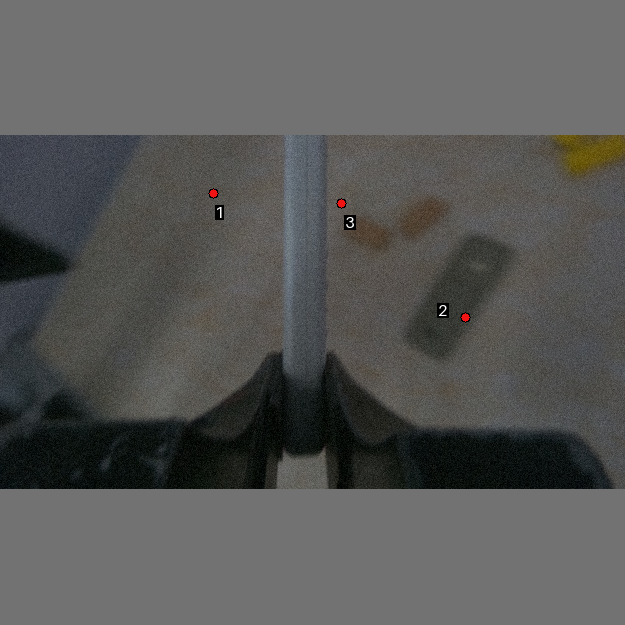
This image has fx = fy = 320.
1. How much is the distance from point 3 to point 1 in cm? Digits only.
22.3
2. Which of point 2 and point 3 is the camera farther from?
point 3
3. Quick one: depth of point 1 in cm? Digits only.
50.7
